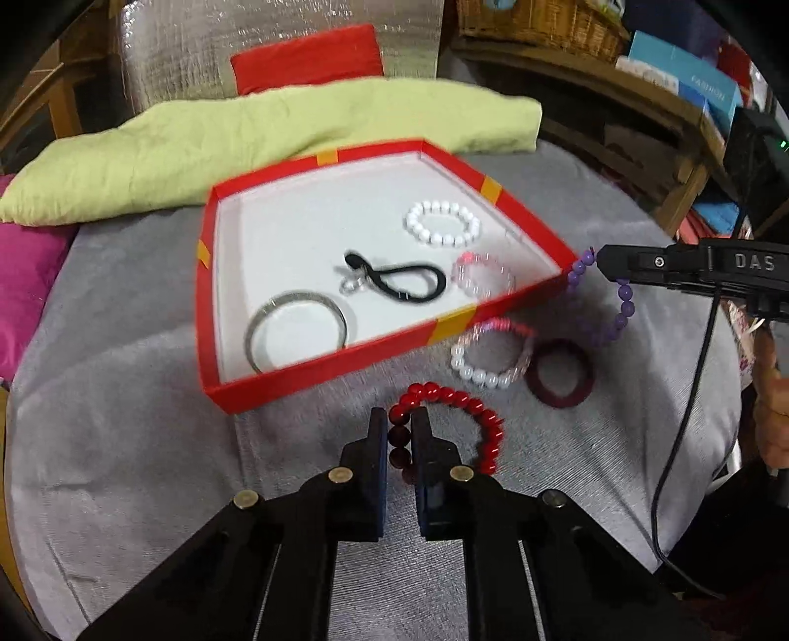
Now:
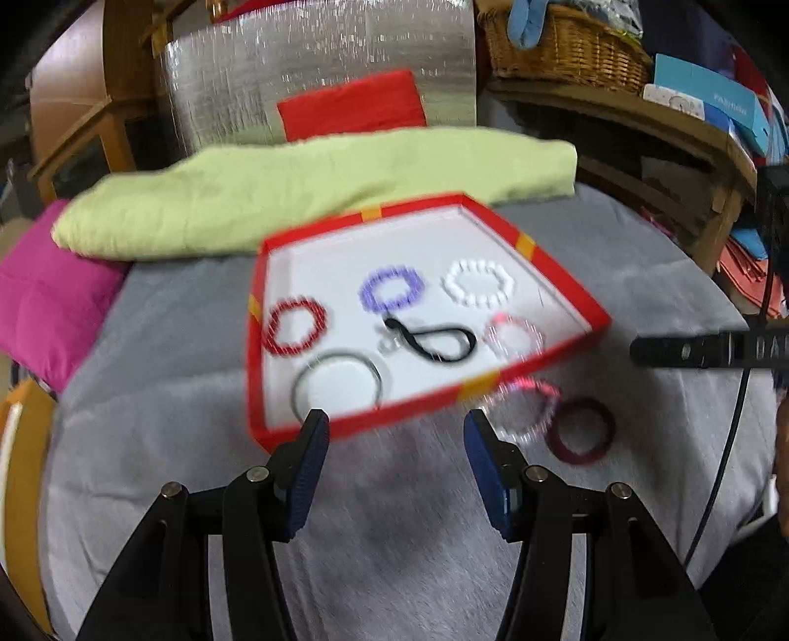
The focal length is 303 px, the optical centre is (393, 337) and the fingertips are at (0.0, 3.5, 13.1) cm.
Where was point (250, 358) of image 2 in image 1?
[200, 308]
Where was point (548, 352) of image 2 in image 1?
[519, 293]
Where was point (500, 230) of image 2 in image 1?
[463, 174]
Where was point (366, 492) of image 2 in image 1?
[335, 445]
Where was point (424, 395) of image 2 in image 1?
[393, 336]
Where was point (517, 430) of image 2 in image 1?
[495, 371]
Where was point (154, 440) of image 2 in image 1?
[101, 414]
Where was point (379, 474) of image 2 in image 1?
[348, 423]
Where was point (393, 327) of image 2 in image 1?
[356, 265]
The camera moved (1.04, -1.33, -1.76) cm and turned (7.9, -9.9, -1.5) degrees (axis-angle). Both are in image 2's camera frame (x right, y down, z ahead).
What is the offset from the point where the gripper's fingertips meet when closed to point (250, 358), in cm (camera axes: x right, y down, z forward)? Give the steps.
In image 1: (200, 308)
Lens distortion: too large to triangulate
Depth ~ 19.9 cm
Right of the camera ~ -10.2 cm
Down from the camera ~ 1.5 cm
From the fingertips = (right, down, depth) - fingertips = (-10.2, 1.5, 19.9) - (0.0, 3.5, 13.1) = (-10.2, -2.0, 6.8) cm
Between the fingers? no
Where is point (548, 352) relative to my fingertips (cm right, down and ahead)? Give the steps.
In image 1: (519, 293)
Lens distortion: too large to triangulate
Depth ~ 18.1 cm
Right of the camera ~ 10.2 cm
Down from the camera ~ 1.0 cm
From the fingertips = (right, down, depth) - fingertips = (10.2, 1.0, 18.1) - (0.0, 3.5, 13.1) = (10.2, -2.5, 5.0) cm
Between the fingers? no
